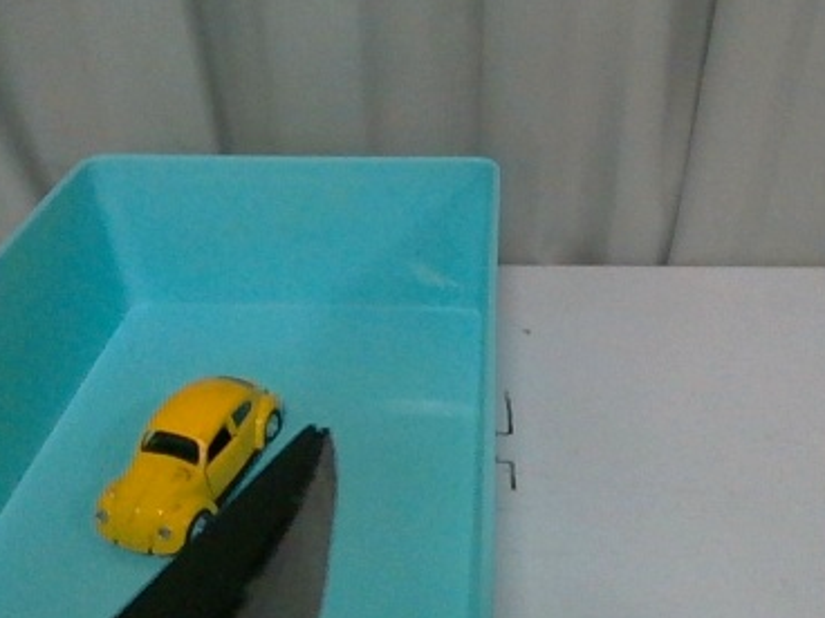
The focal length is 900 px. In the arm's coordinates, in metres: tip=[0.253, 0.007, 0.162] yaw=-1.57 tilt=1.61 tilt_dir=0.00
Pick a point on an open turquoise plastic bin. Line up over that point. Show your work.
Open turquoise plastic bin: pixel (449, 198)
Going straight down, the gripper lands: below the image
Error right in the image ≈ -0.027 m
Error up in the image ≈ 0.393 m
Image right, in the arm's axes = (cos(yaw), sin(yaw)) = (cos(-1.57), sin(-1.57)) = (0.001, -1.000)
Image up, in the arm's axes = (-sin(yaw), cos(yaw)) = (1.000, 0.001)
Move = error right · image right + error up · image up = -0.027 · (0.001, -1.000) + 0.393 · (1.000, 0.001) = (0.393, 0.027) m
Target = tip + move = (0.253, 0.007) + (0.393, 0.027) = (0.646, 0.034) m
Distance to move = √(0.393² + 0.027²) = 0.394 m
Lined up before moving (within 0.02 m)? 0.394 ≥ 0.02, so no
